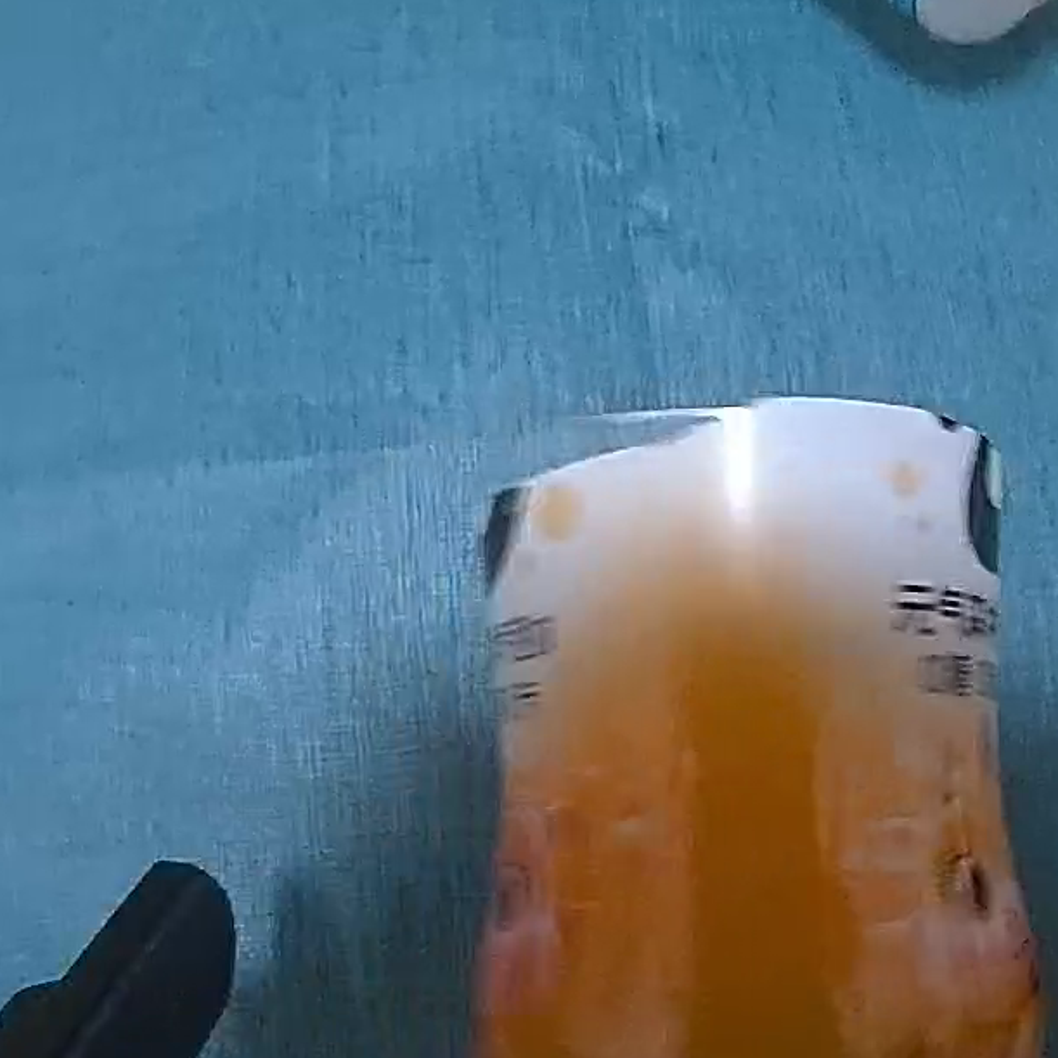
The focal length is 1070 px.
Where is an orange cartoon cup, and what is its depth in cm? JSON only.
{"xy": [759, 999], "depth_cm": 8.3}
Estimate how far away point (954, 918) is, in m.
0.088
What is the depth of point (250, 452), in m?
0.149
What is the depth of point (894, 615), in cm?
9.2
